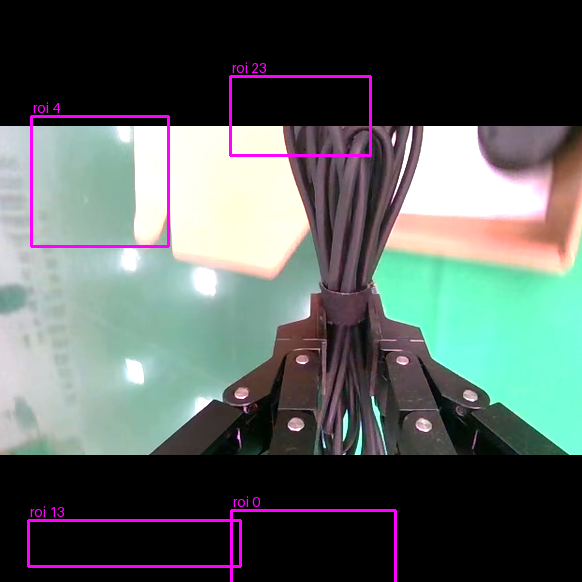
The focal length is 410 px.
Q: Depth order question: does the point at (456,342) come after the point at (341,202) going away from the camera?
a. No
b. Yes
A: b
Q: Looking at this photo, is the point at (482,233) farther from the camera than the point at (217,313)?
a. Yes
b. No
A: b
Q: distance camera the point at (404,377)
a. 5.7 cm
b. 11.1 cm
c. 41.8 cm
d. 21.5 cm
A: b
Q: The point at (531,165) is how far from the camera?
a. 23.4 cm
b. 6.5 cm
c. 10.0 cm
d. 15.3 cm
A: a
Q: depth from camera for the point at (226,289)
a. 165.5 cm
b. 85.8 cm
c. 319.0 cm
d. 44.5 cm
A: d
